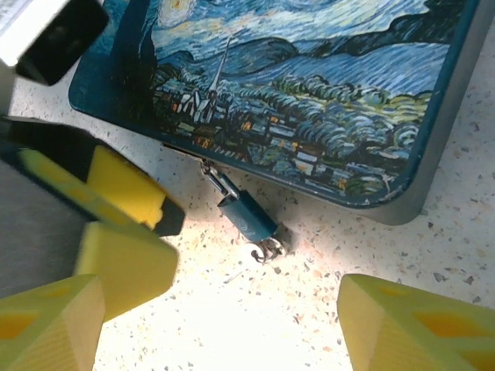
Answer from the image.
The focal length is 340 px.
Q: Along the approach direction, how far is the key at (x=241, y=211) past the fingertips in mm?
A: 70 mm.
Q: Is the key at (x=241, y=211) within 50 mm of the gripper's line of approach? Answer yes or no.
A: Yes.
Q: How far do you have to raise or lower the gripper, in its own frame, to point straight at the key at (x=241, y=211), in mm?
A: Down by 22 mm.
